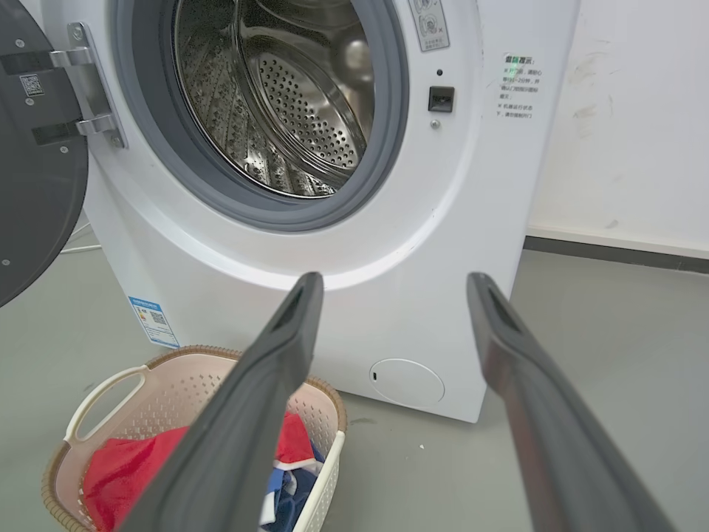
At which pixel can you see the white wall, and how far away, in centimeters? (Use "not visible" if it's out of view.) (694,111), 67 centimeters
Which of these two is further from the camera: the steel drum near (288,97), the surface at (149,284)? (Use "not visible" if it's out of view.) I'd go with the steel drum near (288,97).
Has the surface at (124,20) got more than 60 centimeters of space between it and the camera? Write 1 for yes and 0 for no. 0
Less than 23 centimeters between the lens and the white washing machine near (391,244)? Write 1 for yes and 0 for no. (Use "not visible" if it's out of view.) 0
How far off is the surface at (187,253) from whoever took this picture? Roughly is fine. The depth is 53 centimeters.
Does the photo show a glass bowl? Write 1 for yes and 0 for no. 0
